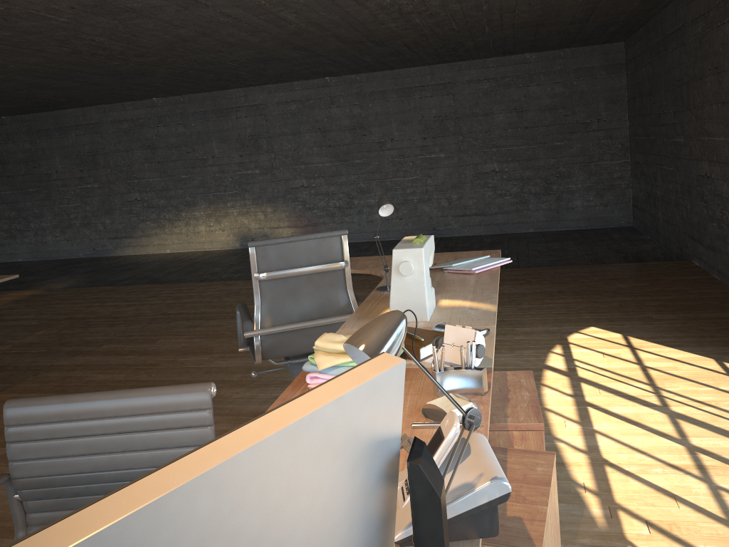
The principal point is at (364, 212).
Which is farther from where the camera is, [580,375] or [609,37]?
[609,37]

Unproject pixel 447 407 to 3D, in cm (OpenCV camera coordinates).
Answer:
(19, 44, 143)

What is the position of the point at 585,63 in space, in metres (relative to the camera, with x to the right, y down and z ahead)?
(3.13, -2.10, 8.89)

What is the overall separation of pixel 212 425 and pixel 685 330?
3627 mm

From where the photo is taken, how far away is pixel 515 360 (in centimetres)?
384

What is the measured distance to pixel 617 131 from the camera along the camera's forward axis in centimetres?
890

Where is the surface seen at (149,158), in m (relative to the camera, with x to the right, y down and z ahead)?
(-3.63, -0.91, 10.59)

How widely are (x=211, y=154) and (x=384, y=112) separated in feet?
9.71

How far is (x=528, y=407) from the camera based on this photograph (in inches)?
71.8

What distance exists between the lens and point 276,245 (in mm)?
2718

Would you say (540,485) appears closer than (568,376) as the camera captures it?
Yes

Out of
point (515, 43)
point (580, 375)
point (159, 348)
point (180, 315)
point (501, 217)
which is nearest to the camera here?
point (580, 375)

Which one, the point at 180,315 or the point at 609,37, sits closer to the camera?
the point at 180,315

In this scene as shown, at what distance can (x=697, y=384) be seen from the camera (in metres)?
3.23

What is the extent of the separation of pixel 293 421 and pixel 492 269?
252 centimetres

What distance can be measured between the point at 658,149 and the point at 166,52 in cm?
548

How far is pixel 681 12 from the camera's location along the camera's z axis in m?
5.87

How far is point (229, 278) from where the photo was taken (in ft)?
25.8

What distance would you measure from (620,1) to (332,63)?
368 cm

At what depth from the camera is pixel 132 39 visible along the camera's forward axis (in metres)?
5.59

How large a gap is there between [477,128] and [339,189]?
2327mm

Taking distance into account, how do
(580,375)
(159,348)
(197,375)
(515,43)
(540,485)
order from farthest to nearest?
(515,43) > (159,348) > (197,375) > (580,375) > (540,485)

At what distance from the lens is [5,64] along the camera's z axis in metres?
6.21
